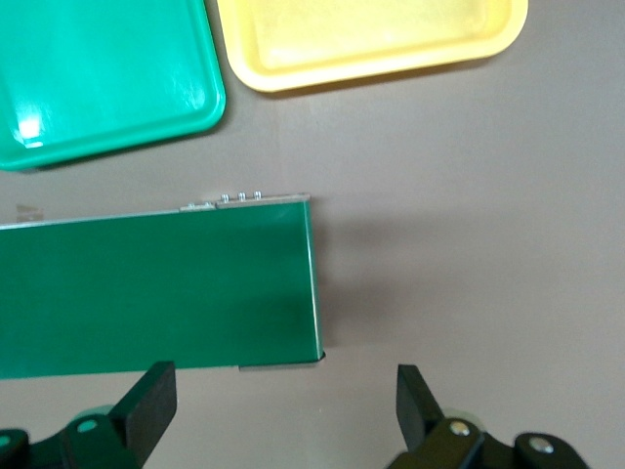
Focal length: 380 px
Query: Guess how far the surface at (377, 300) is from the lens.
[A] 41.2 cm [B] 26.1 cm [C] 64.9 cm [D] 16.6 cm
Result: A
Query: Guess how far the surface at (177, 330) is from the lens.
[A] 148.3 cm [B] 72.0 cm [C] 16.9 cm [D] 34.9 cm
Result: D
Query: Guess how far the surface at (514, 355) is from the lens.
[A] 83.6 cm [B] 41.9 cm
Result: B
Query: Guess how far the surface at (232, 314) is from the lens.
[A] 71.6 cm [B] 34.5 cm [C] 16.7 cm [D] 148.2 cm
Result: B
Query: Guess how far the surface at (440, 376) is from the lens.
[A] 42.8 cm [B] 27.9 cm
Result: A
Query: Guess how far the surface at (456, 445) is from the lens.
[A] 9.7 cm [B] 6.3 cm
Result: A
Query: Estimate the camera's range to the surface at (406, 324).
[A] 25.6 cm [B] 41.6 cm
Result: B
